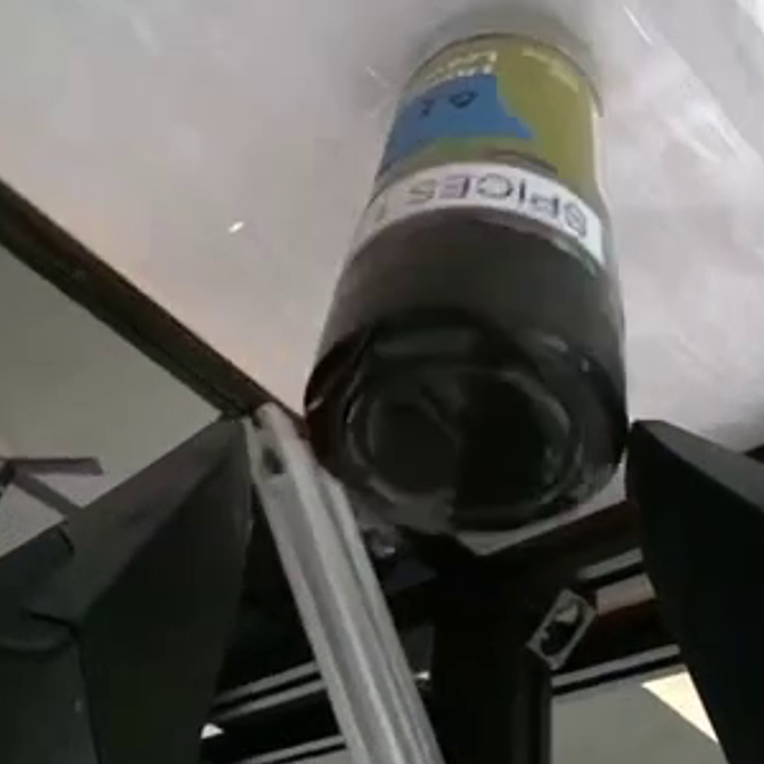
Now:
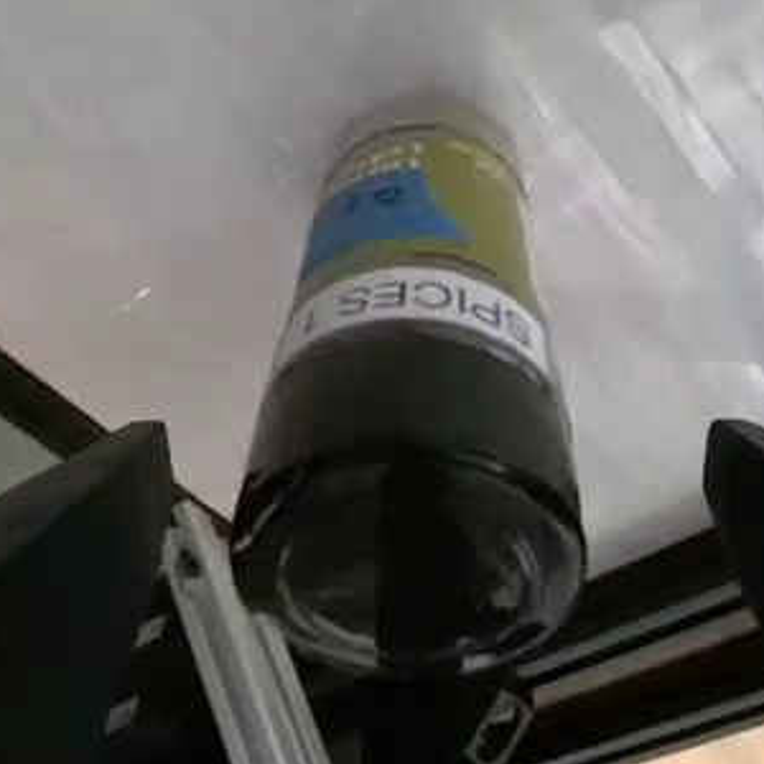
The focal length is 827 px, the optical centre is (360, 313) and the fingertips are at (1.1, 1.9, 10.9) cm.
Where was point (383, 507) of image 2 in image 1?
[439, 372]
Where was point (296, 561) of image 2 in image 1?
[363, 419]
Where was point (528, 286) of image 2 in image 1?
[592, 185]
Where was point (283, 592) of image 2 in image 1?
[352, 448]
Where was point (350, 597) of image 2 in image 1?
[413, 456]
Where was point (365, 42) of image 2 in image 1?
out of view
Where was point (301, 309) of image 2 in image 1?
[375, 203]
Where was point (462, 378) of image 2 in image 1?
[517, 259]
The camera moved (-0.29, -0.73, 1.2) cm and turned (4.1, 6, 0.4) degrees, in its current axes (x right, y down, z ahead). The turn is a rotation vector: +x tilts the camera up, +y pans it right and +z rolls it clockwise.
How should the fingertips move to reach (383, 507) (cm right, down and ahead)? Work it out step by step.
In image 1: (439, 372)
Lens distortion: small
Without the rotation = (439, 372) rotated by (-4.1, -6, -0.4) degrees = (353, 431)
Disparity in y = 431 − 507 = -76 px
Pixels from centre = 431 − 313 = 118 px
Depth = (focal length × move down − pixels from centre × move ahead) ÷ disparity = (827 × (-0.73) − 118 × 1.2) ÷ (-76) = (-603.71 − 141.6) ÷ (-76) = -745.31 ÷ (-76) = 9.8 cm
Right of the camera = (x − centre x) × depth ÷ focal length = (383 − 360) × 9.8 ÷ 827 = 0.3 cm
Down from the camera = (y − centre y) × depth ÷ focal length = (507 − 313) × 9.8 ÷ 827 = 2.3 cm
Offset = (right, down, depth) − fingertips = (0.3, 2.3, 9.8) − (1.1, 1.9, 10.9) = (-0.8, 0.4, -1.1) cm
Would the fingertips close on that exact spot? yes
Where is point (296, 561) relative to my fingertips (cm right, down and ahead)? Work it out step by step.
In image 1: (363, 419)
Lens distortion: small
Without the rotation = (363, 419) rotated by (-4.1, -6, -0.4) degrees = (277, 481)
Disparity in y = 481 − 561 = -80 px
Pixels from centre = 481 − 313 = 168 px
Depth = (focal length × move down − pixels from centre × move ahead) ÷ disparity = (827 × (-0.73) − 168 × 1.2) ÷ (-80) = (-603.71 − 201.6) ÷ (-80) = -805.31 ÷ (-80) = 10.1 cm
Right of the camera = (x − centre x) × depth ÷ focal length = (296 − 360) × 10.1 ÷ 827 = -0.8 cm
Down from the camera = (y − centre y) × depth ÷ focal length = (561 − 313) × 10.1 ÷ 827 = 3.0 cm
Offset = (right, down, depth) − fingertips = (-0.8, 3.0, 10.1) − (1.1, 1.9, 10.9) = (-1.9, 1.1, -0.8) cm
Would the fingertips close on that exact spot? yes
